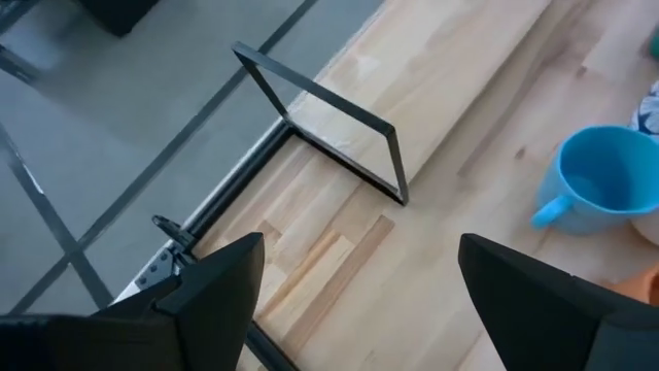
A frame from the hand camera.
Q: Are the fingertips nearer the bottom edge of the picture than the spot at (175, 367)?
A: No.
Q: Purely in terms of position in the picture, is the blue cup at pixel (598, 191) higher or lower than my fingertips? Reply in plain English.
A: The blue cup at pixel (598, 191) is higher in the picture.
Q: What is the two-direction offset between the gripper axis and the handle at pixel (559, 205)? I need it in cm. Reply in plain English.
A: To center the handle at pixel (559, 205) on the tool axis, the gripper moves 19.4 cm to the right and 6.1 cm down.
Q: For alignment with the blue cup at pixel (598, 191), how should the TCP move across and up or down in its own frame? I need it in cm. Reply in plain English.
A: The in-plane displacement from the gripper axis to the blue cup at pixel (598, 191) amounts to 28.0 cm to the right and 7.0 cm down.
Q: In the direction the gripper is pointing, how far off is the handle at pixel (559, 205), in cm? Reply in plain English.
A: Only counting the approach direction, the handle at pixel (559, 205) is forward of the fingertip plane by 17.9 cm.
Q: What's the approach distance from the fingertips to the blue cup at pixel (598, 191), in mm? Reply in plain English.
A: For the fingertips to be even with the blue cup at pixel (598, 191), the arm must advance 242 mm.
